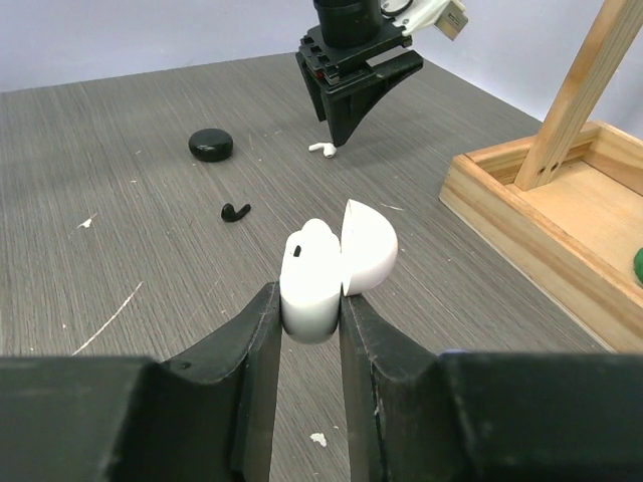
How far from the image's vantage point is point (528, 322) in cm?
31.2

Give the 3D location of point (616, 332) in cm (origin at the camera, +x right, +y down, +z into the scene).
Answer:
(22.2, 6.5, 28.8)

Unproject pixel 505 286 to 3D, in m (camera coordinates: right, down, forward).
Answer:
(0.163, 0.035, 0.337)

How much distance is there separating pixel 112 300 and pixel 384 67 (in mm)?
309

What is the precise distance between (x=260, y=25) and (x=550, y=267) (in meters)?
0.61

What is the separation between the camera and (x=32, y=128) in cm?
46.4

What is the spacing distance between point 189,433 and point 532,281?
0.35 meters

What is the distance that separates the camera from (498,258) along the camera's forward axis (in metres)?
0.36

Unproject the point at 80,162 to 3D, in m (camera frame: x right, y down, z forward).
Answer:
(-0.254, -0.090, 0.423)

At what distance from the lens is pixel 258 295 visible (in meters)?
0.13

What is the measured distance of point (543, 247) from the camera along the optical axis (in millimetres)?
322

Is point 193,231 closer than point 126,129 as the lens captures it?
Yes

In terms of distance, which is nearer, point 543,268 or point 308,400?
point 308,400

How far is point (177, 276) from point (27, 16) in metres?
0.48

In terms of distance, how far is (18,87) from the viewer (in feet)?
1.87

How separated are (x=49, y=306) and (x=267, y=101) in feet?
1.25

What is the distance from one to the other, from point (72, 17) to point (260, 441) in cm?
66.8

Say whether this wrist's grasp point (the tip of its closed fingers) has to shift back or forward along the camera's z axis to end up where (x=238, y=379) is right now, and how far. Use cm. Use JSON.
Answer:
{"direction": "back", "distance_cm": 7.9}

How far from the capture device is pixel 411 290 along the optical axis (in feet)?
1.07

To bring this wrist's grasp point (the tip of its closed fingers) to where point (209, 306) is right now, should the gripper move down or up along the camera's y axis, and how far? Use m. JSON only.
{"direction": "down", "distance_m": 0.029}

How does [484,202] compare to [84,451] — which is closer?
[84,451]

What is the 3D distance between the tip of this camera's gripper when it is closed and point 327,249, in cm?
2.2

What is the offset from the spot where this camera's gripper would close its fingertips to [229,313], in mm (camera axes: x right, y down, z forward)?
(-63, 34, 150)

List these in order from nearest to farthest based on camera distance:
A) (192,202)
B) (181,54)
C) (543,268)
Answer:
(543,268)
(192,202)
(181,54)

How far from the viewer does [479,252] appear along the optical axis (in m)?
0.36

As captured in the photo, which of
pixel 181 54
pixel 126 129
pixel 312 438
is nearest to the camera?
pixel 312 438

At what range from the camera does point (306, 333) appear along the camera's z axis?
5.04 inches
